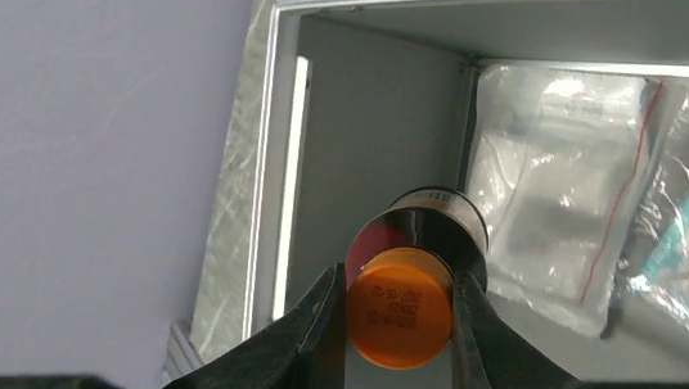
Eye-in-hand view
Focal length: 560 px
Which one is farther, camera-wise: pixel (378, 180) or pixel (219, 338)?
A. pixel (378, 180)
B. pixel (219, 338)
B. pixel (219, 338)
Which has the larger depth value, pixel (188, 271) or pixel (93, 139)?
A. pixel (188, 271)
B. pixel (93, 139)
A. pixel (188, 271)
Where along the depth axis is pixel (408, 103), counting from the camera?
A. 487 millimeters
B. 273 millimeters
B. 273 millimeters
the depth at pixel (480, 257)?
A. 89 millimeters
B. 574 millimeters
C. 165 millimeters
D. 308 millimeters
C. 165 millimeters
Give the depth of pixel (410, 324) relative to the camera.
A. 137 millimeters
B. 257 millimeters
A. 137 millimeters
